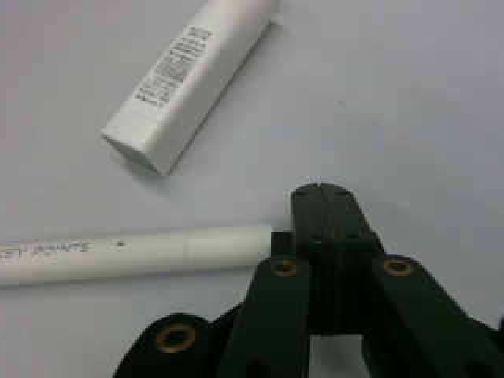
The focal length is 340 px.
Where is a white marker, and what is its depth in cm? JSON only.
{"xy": [226, 248], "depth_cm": 10.2}
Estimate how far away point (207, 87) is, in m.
0.123
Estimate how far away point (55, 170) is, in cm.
12.6
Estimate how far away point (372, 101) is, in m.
0.135
